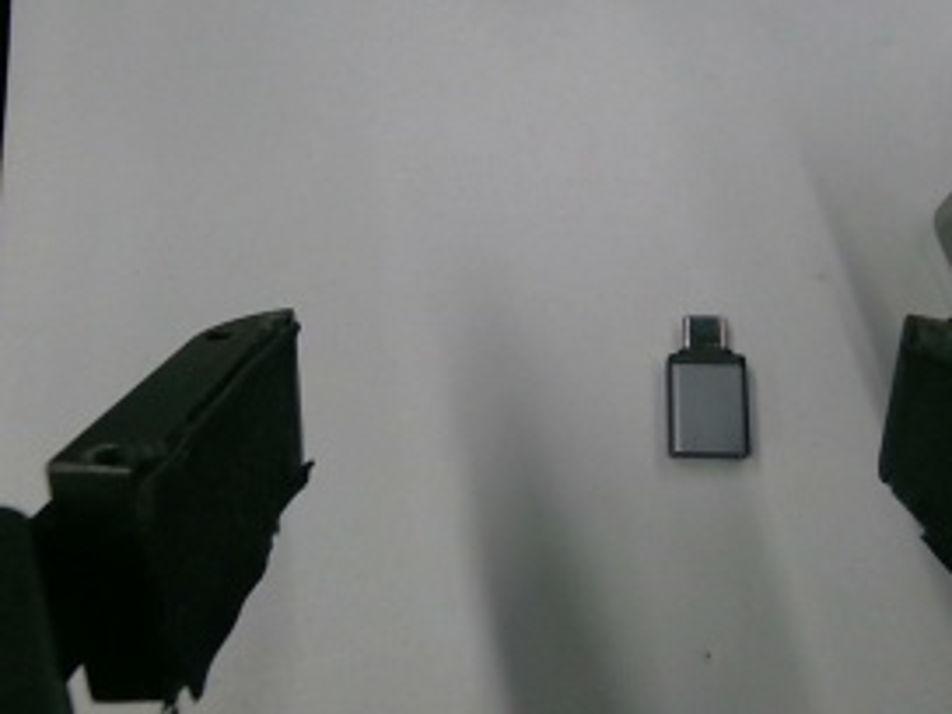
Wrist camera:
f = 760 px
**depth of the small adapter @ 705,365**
Approximately 13.9 cm.

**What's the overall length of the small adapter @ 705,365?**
Approximately 2.7 cm.

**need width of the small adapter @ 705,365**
Approximately 1.4 cm.

